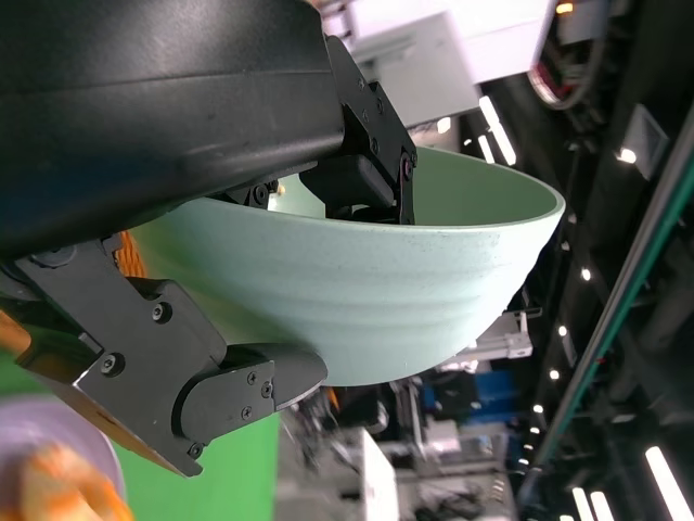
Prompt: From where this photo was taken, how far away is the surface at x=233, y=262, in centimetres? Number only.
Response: 13.1

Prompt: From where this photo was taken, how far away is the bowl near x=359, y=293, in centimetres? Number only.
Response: 13.2

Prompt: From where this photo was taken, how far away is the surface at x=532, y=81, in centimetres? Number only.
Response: 494.9

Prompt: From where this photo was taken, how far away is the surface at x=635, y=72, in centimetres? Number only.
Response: 337.9

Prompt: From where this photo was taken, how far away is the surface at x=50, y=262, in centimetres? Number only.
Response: 7.5

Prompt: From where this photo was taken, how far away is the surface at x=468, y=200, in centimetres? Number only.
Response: 27.4

